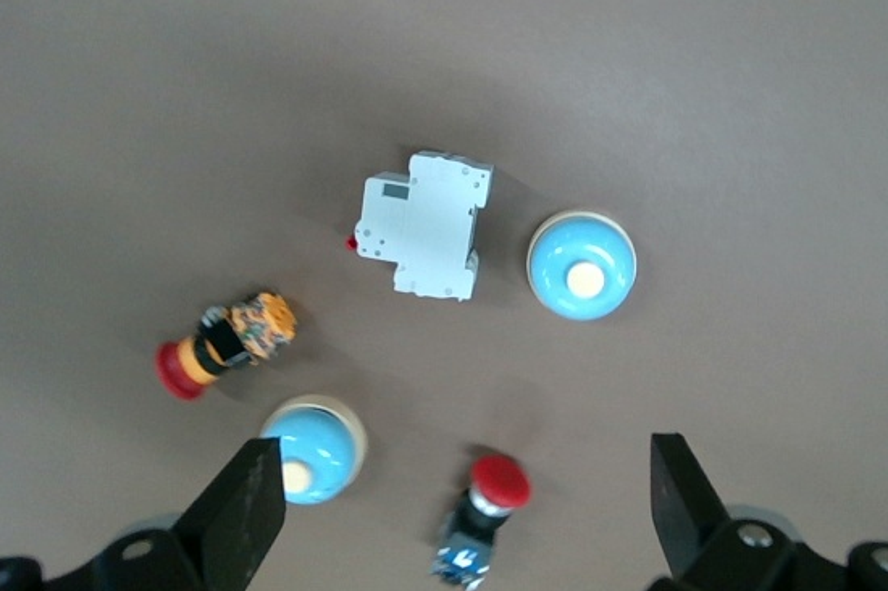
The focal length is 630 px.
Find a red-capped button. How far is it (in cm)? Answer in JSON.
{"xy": [501, 482], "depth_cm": 37.4}
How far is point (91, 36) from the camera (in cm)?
36.3
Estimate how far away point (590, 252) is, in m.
0.338
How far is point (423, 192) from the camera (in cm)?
33.7
